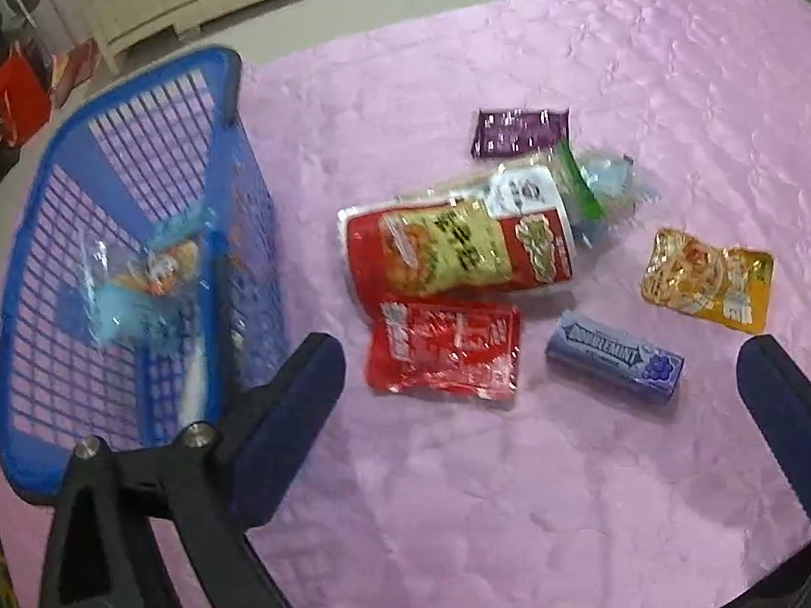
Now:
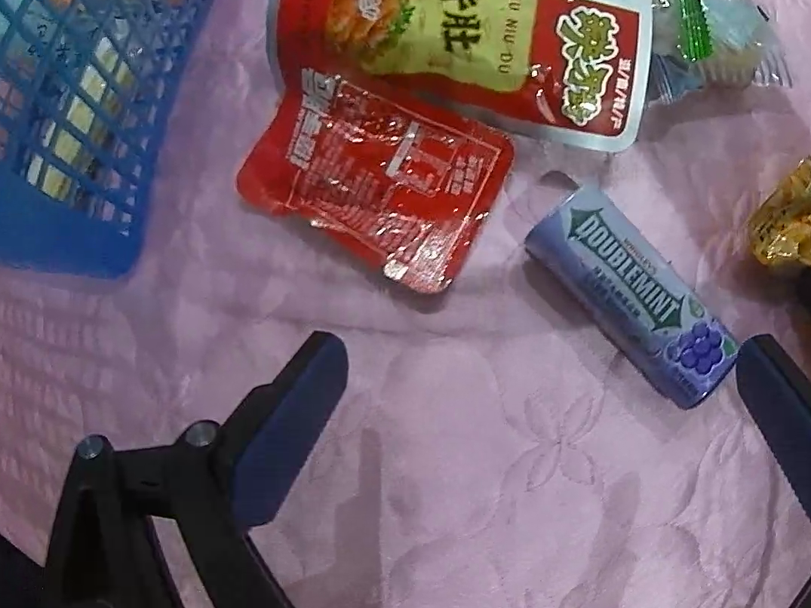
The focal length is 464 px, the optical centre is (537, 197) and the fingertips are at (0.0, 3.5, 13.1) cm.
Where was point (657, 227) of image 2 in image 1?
[609, 316]
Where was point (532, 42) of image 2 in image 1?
[507, 249]
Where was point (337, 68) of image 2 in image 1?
[402, 298]
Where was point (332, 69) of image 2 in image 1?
[399, 300]
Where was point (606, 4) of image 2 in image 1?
[536, 211]
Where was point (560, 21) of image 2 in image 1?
[516, 231]
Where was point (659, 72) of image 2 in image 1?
[579, 234]
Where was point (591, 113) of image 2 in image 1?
[552, 273]
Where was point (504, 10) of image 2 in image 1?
[486, 237]
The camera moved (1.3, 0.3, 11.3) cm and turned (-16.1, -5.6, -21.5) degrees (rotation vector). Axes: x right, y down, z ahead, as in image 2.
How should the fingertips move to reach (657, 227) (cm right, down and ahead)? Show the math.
In image 1: (609, 316)
Lens distortion: too large to triangulate
Depth by eye ~ 15.1 cm
Right of the camera = (x - centre x) * depth / focal length = (657 - 537) * 15.1 / 464 = 3.9 cm
Down from the camera = (y - centre y) * depth / focal length = (227 - 197) * 15.1 / 464 = 1.0 cm
From the fingertips = (right, down, depth) - fingertips = (3.9, 1.0, 15.1) - (0.0, 3.5, 13.1) = (3.9, -2.5, 2.0) cm
Between the fingers? no
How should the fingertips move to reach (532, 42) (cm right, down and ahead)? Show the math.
In image 1: (507, 249)
Lens distortion: too large to triangulate
Depth by eye ~ 13.8 cm
Right of the camera ~ -0.2 cm
Down from the camera ~ -4.8 cm
From the fingertips = (right, down, depth) - fingertips = (-0.2, -4.8, 13.8) - (0.0, 3.5, 13.1) = (-0.2, -8.3, 0.7) cm
Between the fingers? no
